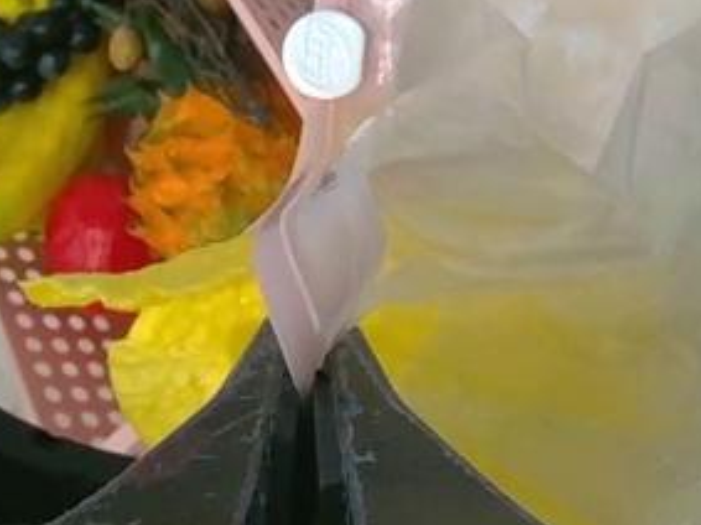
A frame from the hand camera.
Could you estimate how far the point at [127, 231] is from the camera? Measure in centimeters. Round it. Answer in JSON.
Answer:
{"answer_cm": 49}
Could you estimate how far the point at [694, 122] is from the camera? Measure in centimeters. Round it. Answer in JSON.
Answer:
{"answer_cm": 40}
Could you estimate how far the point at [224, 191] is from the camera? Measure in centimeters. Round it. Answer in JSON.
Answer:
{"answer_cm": 43}
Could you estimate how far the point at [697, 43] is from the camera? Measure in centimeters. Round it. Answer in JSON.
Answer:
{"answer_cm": 40}
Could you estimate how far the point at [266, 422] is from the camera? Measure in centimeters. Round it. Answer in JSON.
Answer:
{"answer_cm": 10}
